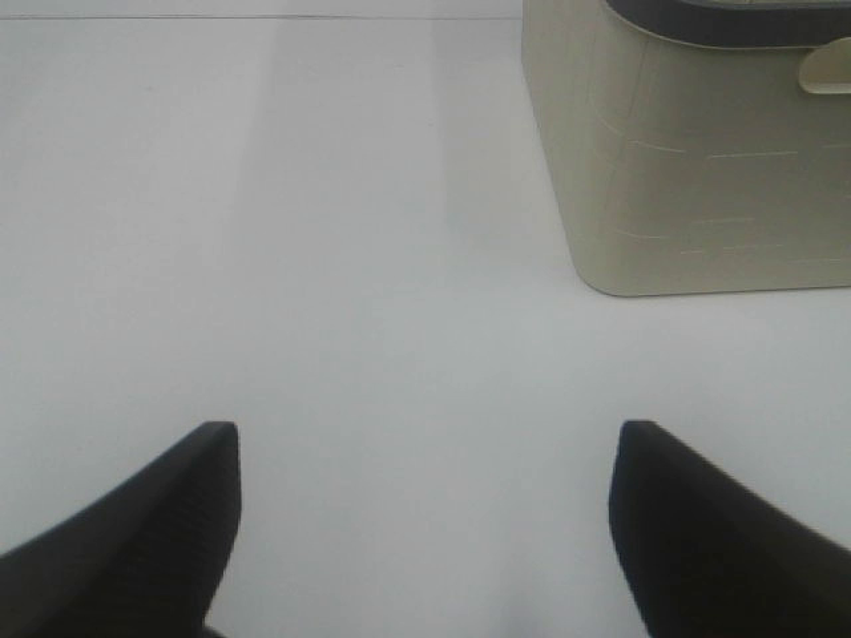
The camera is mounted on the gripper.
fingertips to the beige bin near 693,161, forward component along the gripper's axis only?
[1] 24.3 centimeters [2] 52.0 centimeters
1
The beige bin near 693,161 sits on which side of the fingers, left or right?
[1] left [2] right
2
